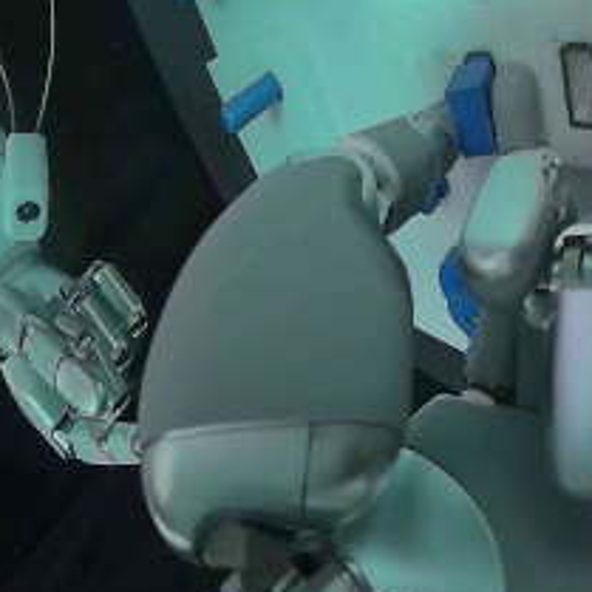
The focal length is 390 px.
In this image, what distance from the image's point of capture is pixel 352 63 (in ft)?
0.563

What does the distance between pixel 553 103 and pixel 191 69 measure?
40.3 centimetres

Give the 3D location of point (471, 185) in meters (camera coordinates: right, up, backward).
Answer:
(0.079, 0.039, -0.159)

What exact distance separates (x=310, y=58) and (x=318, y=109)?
2.7 centimetres

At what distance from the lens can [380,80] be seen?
0.533ft

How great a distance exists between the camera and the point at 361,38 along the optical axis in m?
0.157

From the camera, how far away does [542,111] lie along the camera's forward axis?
101mm

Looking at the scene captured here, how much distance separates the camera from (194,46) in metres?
0.364

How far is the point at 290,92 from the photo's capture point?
228mm

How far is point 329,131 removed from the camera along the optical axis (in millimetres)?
222

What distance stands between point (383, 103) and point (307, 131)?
79 millimetres

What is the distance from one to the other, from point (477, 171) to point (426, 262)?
0.087 m

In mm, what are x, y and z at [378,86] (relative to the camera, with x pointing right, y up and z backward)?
(35, 78, -166)

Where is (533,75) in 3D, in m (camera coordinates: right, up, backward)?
(0.074, 0.056, -0.096)

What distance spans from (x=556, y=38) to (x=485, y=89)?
2.7cm

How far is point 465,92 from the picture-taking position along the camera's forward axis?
10.3 cm

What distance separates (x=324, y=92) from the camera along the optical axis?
20.5 centimetres
